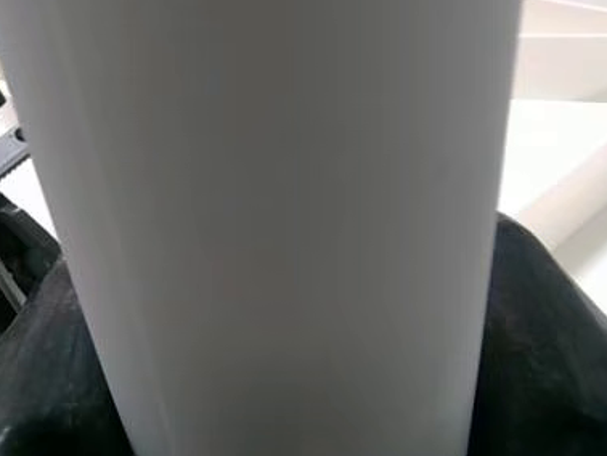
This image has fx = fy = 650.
How far would I have to move to get from the tube at 270,106 to the point at 79,386 in a straight line? Reply in plain English.

Straight-line distance, the tube at 270,106 to the point at 79,386: 3.1 cm.

Report the depth value at the tube at 270,106. Reply in plain English.

The photo places the tube at 270,106 at a depth of 5.0 cm.

Which is the more distant of the point at 514,270 and the point at 36,225? Reply in plain English.

From the camera's viewpoint, the farther of the point at 514,270 and the point at 36,225 is the point at 36,225.

Distance from the point at 251,437 to the point at 36,225? Reply in plain English.

The segment joining the point at 36,225 and the point at 251,437 has a length of 17.4 cm.

What's the camera's distance to the point at 251,437? Reply in plain English.

In this image, the depth of the point at 251,437 is roughly 5.8 cm.

